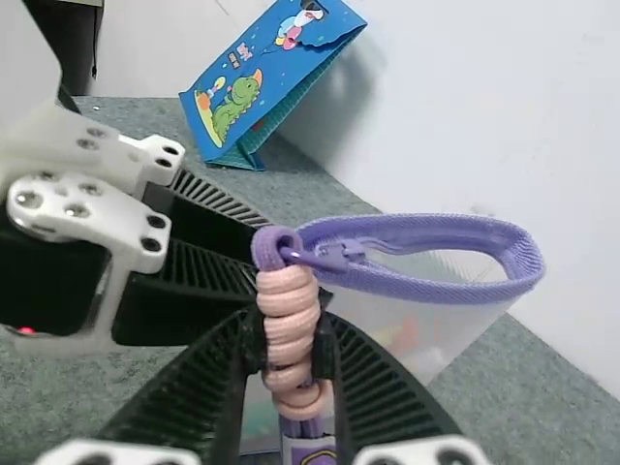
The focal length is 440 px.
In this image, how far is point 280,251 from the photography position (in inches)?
4.74

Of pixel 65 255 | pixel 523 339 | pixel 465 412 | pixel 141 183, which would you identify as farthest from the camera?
pixel 523 339

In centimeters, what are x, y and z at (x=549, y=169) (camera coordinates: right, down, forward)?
(25.0, -7.0, 47.6)

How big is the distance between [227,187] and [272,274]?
46.1 cm

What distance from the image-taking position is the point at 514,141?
1.627 feet

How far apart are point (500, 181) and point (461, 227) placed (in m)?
0.367

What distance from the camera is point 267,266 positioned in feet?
0.390

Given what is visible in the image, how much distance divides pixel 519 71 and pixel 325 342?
47.0 centimetres

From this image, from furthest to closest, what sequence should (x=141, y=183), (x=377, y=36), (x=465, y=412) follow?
(x=377, y=36) → (x=465, y=412) → (x=141, y=183)

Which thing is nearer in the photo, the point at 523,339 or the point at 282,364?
the point at 282,364

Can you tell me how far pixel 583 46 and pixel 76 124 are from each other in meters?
0.480

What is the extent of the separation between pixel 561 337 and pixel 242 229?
1.559 ft

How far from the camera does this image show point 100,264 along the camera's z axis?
111mm

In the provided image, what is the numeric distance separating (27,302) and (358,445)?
0.088m

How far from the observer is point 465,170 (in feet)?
1.773

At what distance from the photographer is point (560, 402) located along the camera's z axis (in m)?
0.435

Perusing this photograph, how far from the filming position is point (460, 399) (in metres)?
0.394

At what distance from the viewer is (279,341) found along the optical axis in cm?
11.6

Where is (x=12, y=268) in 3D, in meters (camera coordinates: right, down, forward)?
(-0.073, 0.008, 0.103)

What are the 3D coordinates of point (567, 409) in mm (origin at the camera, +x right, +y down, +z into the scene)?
(243, 173, 430)

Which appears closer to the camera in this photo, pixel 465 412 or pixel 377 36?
pixel 465 412

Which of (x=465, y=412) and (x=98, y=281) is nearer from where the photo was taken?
(x=98, y=281)

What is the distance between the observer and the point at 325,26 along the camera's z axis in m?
0.561
